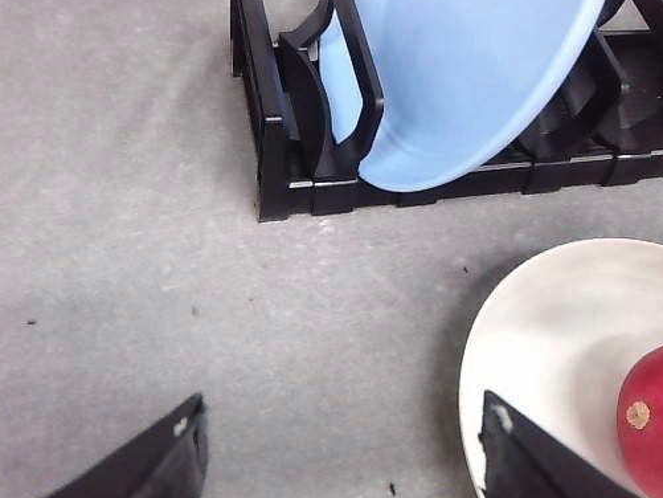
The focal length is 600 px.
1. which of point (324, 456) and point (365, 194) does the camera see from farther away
point (365, 194)
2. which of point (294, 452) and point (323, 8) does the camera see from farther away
point (323, 8)
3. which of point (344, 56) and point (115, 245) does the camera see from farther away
point (344, 56)
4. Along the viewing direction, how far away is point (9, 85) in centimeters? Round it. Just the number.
35
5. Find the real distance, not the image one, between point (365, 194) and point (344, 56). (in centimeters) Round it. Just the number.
9
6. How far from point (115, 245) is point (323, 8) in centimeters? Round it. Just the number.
17
